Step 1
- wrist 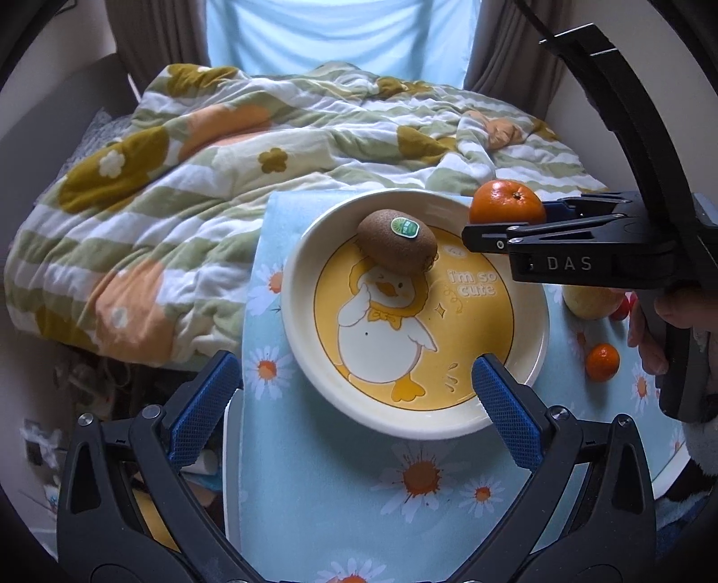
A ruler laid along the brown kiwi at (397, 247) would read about 6.5 cm.
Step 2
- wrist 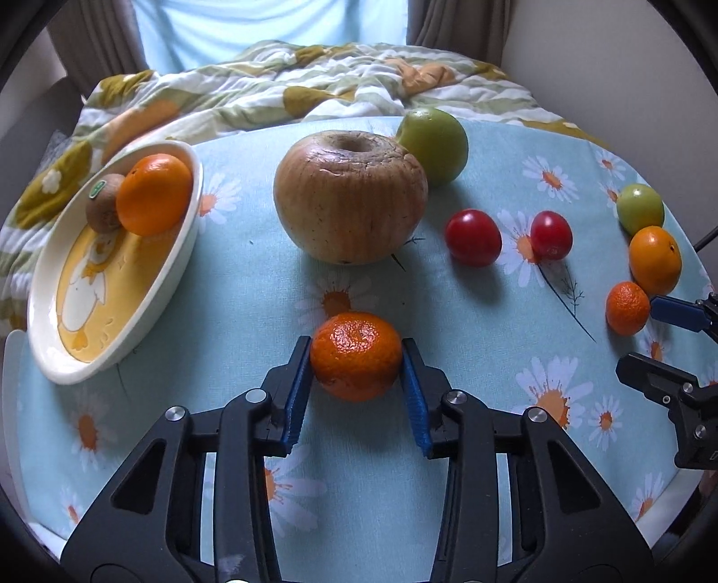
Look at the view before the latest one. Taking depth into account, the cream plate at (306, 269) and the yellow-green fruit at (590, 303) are 24.8 cm apart.
